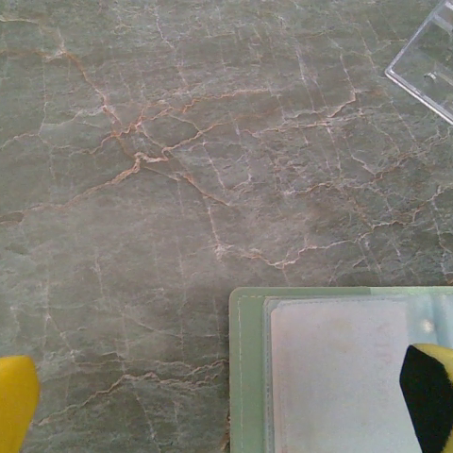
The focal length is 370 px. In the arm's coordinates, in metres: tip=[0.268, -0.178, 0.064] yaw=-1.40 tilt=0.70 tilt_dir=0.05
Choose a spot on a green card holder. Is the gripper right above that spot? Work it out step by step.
Green card holder: pixel (331, 377)
Going straight down, the gripper lands at: (205, 349)
Gap right in the picture: about 0.047 m
Gap up in the picture: about -0.011 m
Picture right, in the arm's axes = (cos(yaw), sin(yaw)) = (cos(-1.40), sin(-1.40)) = (0.170, -0.985)
Picture up, in the arm's axes = (-sin(yaw), cos(yaw)) = (0.985, 0.170)
Move = gap right * picture right + gap up * picture up = 0.047 * (0.170, -0.985) + (-0.011) * (0.985, 0.170) = (-0.003, -0.048) m
New position = tip + move = (0.268, -0.178) + (-0.003, -0.048) = (0.265, -0.226) m
Distance to move = sqrt((-0.003)^2 + (-0.048)^2) = 0.048 m
Lined up (within 0.02 m)? 0.048 >= 0.02, so no
